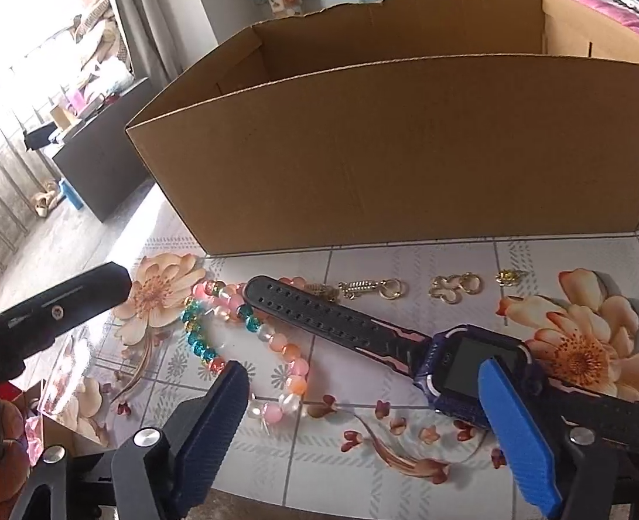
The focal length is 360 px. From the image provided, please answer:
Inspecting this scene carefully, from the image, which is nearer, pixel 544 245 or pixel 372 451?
pixel 372 451

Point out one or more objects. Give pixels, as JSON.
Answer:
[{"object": "watch", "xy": [475, 360]}]

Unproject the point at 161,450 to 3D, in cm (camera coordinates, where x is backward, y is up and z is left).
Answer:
(-6.7, -4.2, 3.7)

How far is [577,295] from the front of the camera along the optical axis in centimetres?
15.4

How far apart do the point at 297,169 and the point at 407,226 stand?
7.1 cm

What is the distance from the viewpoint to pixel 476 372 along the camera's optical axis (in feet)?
0.448

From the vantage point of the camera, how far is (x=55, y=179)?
184.4 centimetres

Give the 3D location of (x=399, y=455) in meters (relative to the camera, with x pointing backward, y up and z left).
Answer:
(-0.137, -0.085, -0.033)

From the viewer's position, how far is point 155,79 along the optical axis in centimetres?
159.7

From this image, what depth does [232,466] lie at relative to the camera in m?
0.154

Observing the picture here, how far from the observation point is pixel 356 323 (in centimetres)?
17.6

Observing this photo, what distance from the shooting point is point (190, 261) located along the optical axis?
264mm

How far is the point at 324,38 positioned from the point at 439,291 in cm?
27.7

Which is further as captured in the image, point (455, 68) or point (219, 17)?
point (219, 17)

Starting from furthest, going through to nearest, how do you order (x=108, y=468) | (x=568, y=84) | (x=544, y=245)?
(x=544, y=245)
(x=568, y=84)
(x=108, y=468)

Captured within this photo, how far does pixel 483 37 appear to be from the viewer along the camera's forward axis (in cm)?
27.3

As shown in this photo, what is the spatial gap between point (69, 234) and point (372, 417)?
1.897 m

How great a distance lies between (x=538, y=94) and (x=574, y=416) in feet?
0.453
